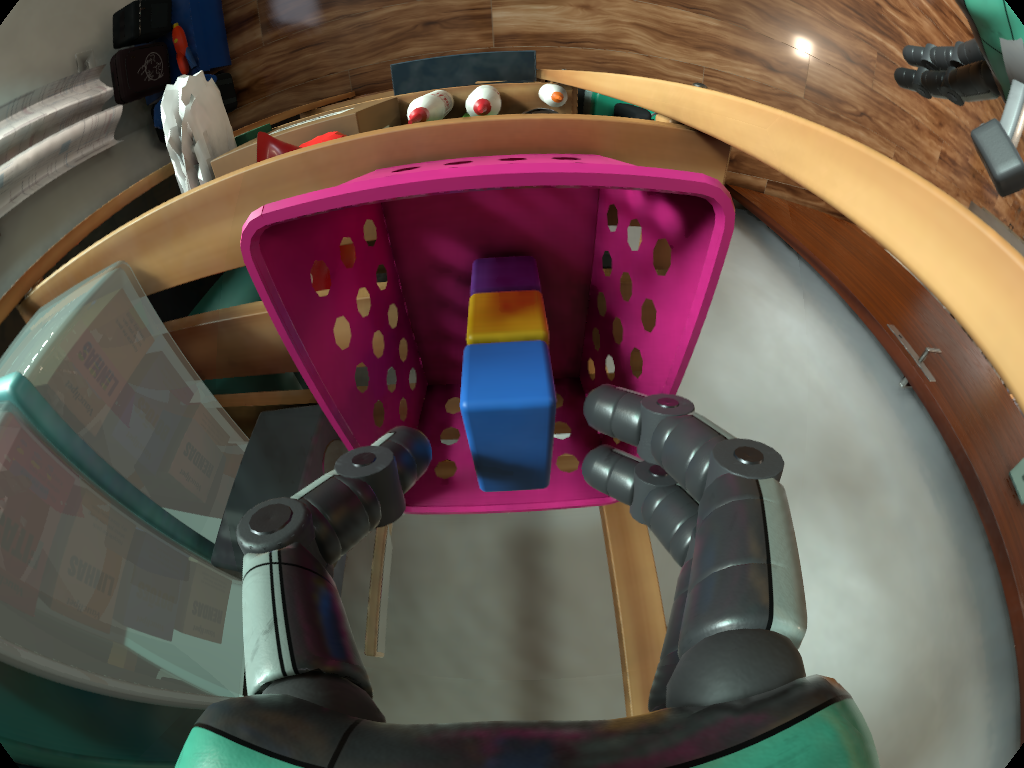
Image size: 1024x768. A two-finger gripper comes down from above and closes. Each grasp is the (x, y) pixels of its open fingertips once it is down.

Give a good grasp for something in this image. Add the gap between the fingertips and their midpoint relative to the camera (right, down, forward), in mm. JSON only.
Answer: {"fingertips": [[446, 392], [573, 388]], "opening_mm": 52, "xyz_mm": [-1, 3, 152]}

